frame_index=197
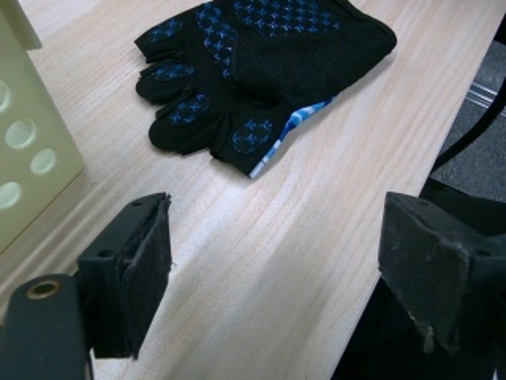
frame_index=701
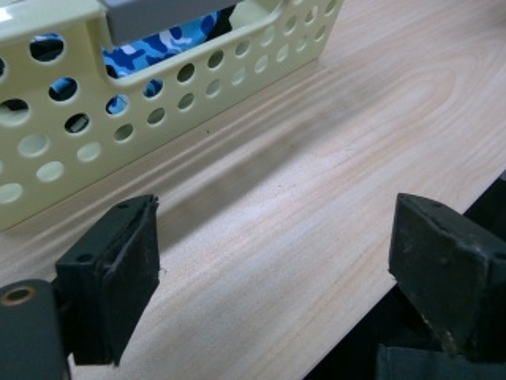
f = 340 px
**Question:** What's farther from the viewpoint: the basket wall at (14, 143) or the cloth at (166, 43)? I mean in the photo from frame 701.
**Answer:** The cloth.

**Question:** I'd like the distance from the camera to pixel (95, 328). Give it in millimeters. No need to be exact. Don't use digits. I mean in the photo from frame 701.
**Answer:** Sixty-three millimetres.

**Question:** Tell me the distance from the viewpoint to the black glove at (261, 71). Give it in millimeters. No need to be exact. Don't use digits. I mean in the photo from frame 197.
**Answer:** One hundred fifty-two millimetres.

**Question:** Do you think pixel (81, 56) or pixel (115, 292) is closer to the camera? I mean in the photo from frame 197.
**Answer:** Pixel (115, 292).

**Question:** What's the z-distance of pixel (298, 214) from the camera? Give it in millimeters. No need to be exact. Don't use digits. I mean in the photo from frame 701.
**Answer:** One hundred fifty-one millimetres.

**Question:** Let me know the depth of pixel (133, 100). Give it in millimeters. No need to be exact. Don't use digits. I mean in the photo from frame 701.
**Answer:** One hundred twenty-five millimetres.

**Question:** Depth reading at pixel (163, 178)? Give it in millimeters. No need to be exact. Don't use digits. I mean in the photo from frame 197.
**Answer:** One hundred thirty-seven millimetres.

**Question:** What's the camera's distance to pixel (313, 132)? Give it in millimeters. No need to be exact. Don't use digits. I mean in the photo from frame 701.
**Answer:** One hundred seventy-eight millimetres.

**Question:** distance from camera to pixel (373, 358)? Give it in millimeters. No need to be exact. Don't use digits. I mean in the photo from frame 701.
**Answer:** Two hundred seven millimetres.

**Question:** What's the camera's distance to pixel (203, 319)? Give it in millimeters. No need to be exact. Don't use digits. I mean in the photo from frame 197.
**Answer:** One hundred thirteen millimetres.

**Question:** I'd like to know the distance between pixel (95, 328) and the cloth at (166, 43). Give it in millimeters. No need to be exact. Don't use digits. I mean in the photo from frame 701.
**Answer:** One hundred thirty-three millimetres.

